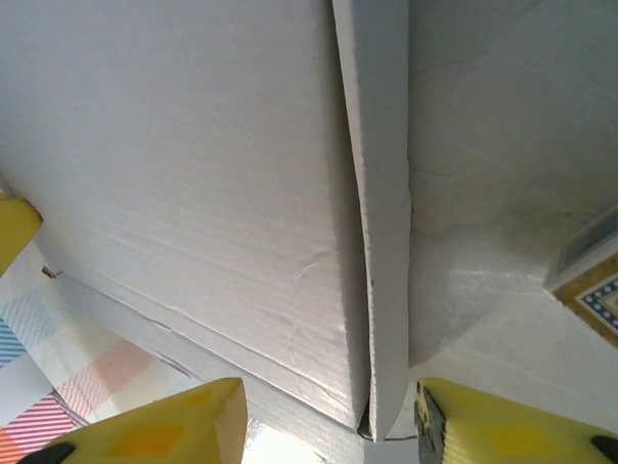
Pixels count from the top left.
**What is the up/down distance the TCP must travel in the tool frame to align with the packet at (x=614, y=278)?
Options: up by 0.035 meters | down by 0.035 meters**
up by 0.035 meters

**Need depth of the packet at (x=614, y=278) from the camera.
Options: 0.052 meters | 0.074 meters**
0.074 meters

**left or right of the gripper, the packet at (x=614, y=278)?
Options: right | left**
right

